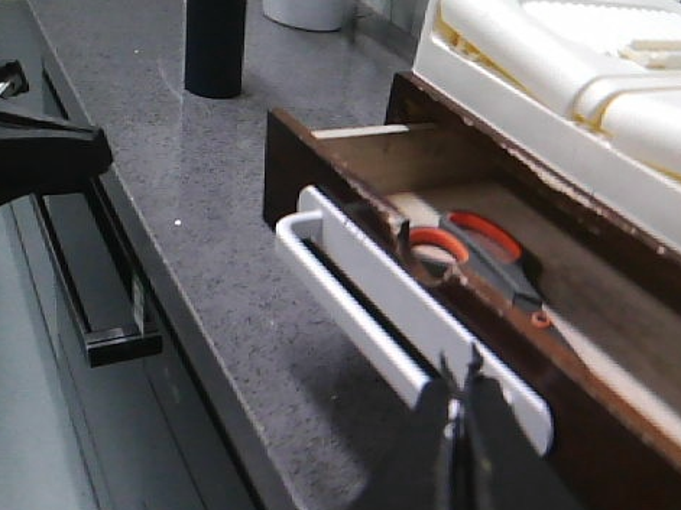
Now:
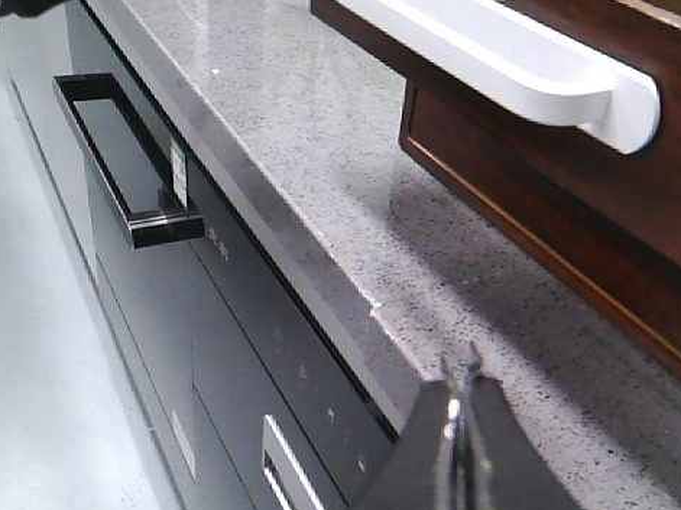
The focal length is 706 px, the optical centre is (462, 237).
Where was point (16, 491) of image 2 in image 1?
out of view
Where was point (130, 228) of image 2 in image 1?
[88, 348]
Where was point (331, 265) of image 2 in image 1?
[268, 462]
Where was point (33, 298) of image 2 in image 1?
out of view
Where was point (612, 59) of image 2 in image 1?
[515, 374]
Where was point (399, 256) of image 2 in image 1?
[336, 454]
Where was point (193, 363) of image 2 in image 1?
[143, 482]
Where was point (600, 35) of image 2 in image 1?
[505, 350]
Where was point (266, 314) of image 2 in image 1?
[212, 470]
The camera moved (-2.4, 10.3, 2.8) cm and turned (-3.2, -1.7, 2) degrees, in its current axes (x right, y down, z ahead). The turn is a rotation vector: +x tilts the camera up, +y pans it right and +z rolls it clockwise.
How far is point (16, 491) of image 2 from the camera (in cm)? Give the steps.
Same point in image 1: out of view, so can't triangulate
Estimated depth ≈ 116.0 cm
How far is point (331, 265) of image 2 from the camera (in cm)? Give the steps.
Same point in image 1: (268, 462)
Lens distortion: small
Corrected for the turn = (268, 462) rotated by (3.2, 1.7, -2) degrees = (300, 424)
Shift in y = 424 - 265 = 159 px
Pixels from centre = 424 - 237 = 187 px
Depth = (focal length * move down - pixels from centre * move ahead) / shift = (706 * 10.3 - 187 * 2.8) / 159 = (7271.8 - 523.6) / 159 = 6748.2 / 159 = 42.4 cm
